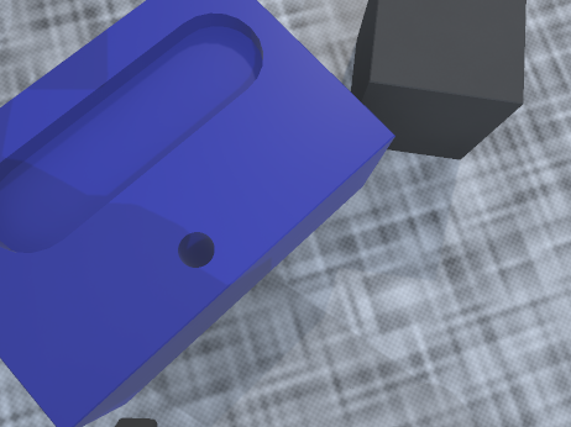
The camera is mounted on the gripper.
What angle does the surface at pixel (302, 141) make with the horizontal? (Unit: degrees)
0

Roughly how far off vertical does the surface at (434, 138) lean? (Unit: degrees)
0

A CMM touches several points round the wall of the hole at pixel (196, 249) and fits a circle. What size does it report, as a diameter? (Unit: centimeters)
1.2

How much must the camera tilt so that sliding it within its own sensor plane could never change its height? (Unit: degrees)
14

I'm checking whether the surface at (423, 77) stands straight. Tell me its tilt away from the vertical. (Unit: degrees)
90

